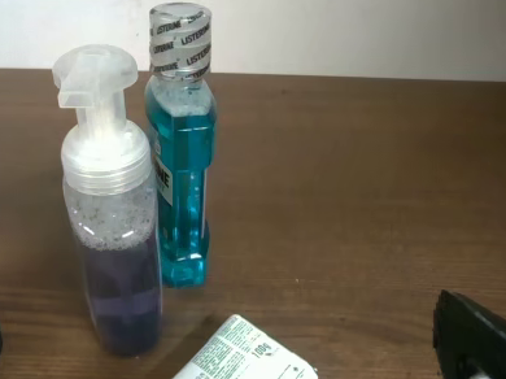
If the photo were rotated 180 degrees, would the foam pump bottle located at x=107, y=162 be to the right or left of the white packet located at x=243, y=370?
Right.
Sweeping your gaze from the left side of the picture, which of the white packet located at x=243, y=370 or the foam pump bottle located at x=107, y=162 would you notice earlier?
The foam pump bottle.
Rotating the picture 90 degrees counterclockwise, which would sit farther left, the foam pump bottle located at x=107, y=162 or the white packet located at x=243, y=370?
The foam pump bottle.
